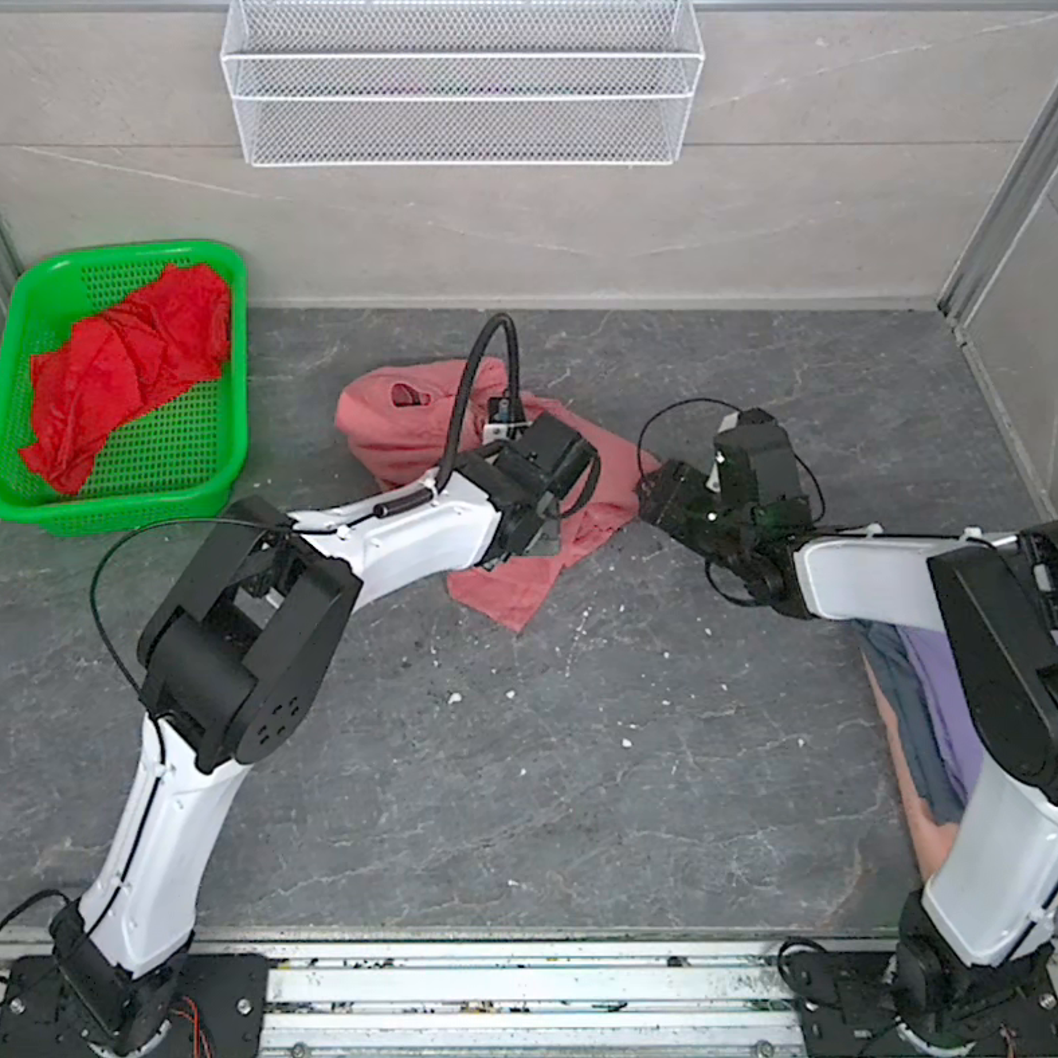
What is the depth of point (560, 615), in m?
0.97
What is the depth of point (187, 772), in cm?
56.8
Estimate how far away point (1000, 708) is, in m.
0.52
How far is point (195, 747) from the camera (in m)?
0.56
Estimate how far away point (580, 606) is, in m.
0.97
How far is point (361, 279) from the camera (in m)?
1.24
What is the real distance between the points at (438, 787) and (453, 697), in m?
0.08
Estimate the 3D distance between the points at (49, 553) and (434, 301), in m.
0.54
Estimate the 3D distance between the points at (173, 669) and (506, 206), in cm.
73.4
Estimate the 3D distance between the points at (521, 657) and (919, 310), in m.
0.72
